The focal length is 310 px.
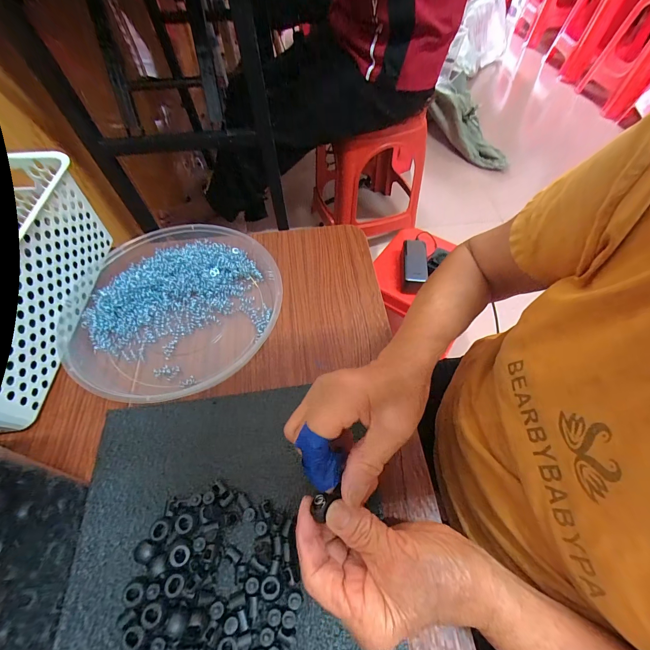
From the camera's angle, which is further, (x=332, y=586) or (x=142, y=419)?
(x=142, y=419)

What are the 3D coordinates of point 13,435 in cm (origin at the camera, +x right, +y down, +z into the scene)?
(-30.3, 10.8, 30.8)

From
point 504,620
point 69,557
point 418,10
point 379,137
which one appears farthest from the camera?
point 379,137

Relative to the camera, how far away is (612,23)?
159.8cm

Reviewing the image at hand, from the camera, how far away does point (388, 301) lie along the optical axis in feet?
2.394

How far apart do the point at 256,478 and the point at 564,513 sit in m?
0.241

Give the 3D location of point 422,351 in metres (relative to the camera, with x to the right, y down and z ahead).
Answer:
(0.079, 0.022, 0.246)

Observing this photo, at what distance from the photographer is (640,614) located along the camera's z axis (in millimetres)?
169

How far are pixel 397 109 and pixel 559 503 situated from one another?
0.889 m

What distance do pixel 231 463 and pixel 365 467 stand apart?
14.3 cm

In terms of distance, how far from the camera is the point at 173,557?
0.229m

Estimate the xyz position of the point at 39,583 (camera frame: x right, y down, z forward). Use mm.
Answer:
(-199, 180, 217)

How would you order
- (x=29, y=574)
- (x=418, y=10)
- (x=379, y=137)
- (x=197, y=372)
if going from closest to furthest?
(x=29, y=574) → (x=197, y=372) → (x=418, y=10) → (x=379, y=137)

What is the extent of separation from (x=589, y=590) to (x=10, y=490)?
388 millimetres

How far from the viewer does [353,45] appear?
26.78 inches

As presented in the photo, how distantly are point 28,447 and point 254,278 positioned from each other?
27.9cm

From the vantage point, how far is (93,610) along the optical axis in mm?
230

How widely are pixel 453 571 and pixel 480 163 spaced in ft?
5.407

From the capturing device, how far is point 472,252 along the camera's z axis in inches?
13.19

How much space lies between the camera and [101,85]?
1.941ft

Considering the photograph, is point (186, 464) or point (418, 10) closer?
point (186, 464)

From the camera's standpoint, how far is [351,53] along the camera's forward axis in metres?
0.651

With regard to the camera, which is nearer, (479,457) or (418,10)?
(479,457)
